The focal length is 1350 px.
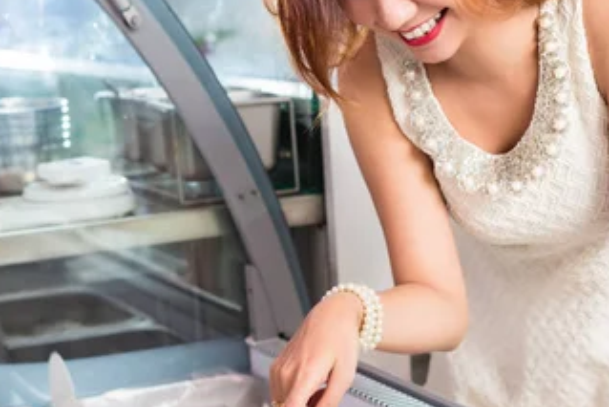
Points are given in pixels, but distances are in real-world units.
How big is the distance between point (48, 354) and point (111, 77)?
450 mm

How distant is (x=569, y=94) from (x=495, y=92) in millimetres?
151

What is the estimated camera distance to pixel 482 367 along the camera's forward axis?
1958mm

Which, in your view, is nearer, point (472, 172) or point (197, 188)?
point (472, 172)

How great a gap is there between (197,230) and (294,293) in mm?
192

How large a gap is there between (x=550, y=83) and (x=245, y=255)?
0.75 metres

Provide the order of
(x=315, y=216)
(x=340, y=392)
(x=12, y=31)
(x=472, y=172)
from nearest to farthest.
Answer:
1. (x=340, y=392)
2. (x=472, y=172)
3. (x=12, y=31)
4. (x=315, y=216)

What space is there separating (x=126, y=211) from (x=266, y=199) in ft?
0.75

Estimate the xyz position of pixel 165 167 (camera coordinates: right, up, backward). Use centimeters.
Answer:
(-23, 6, -221)

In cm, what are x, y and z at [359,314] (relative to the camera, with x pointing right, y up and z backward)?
(6, -13, -152)

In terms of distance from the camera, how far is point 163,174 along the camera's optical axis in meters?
2.21

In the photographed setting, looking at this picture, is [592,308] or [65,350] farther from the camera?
[65,350]

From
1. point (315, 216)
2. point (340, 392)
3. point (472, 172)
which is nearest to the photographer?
point (340, 392)

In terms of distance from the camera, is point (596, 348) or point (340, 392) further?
point (596, 348)

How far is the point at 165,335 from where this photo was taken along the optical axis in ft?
7.28

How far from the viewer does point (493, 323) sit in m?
1.94

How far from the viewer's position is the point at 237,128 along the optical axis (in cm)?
219

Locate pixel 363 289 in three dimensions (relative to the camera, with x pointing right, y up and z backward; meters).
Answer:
(0.07, -0.10, -1.55)

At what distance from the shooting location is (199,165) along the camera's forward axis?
2.21 m

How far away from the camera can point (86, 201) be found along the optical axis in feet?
7.09

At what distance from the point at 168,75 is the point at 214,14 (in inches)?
16.6

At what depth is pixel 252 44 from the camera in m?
2.51

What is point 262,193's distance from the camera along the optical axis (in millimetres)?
2228
